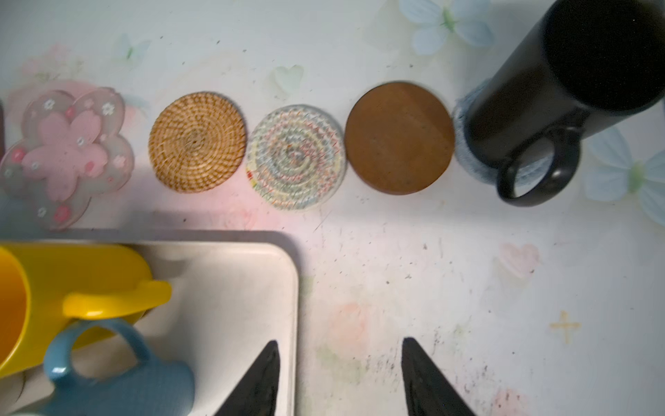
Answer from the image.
direction to move the brown disc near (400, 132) to reach the black cup, left or right: right
best vertical move in the frame to get away from the black cup: down
the depth move for the black cup to reach the brown disc, relative to the camera, is farther
